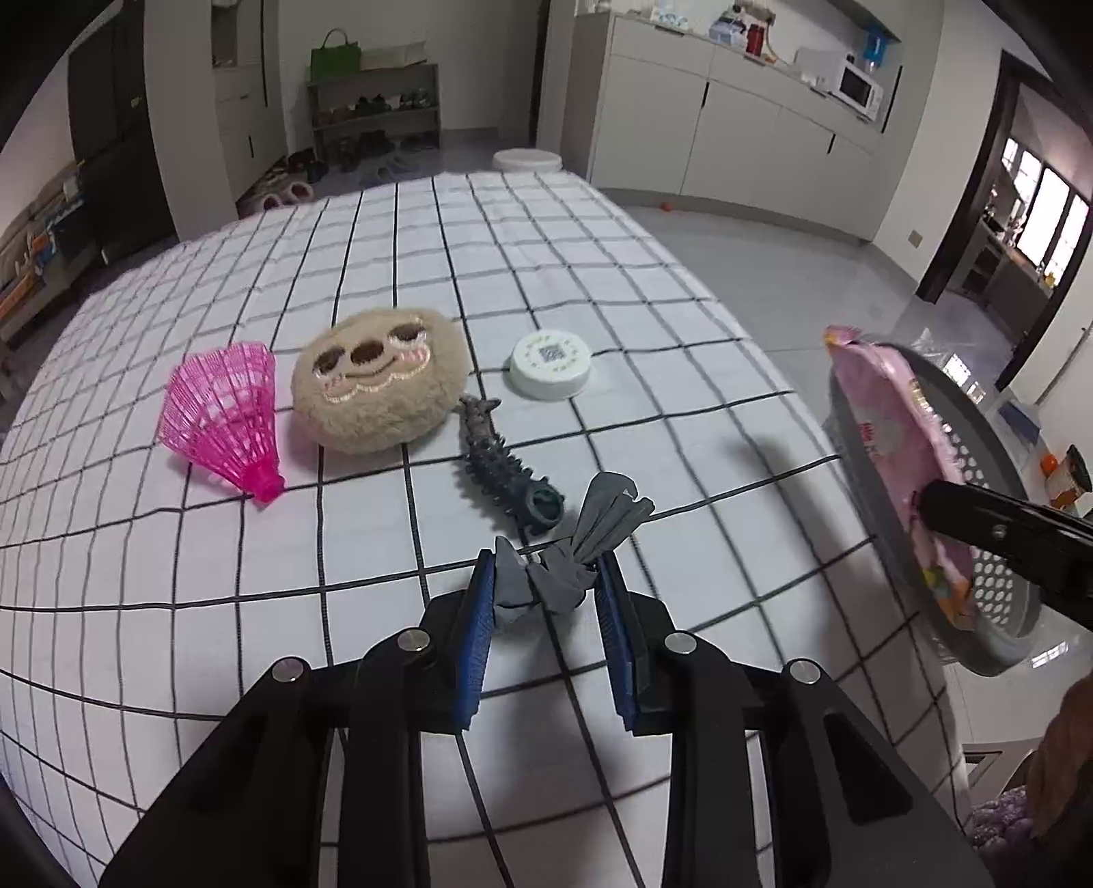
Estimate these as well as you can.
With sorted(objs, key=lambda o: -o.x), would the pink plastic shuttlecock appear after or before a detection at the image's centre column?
After.

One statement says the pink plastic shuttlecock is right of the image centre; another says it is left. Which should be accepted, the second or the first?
The second.

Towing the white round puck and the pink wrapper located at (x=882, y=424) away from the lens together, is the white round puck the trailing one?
No.

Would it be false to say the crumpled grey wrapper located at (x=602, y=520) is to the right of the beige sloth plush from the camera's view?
No.

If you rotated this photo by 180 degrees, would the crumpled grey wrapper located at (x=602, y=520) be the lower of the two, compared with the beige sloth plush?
No.

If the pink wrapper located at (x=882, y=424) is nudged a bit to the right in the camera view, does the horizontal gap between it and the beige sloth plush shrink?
No.

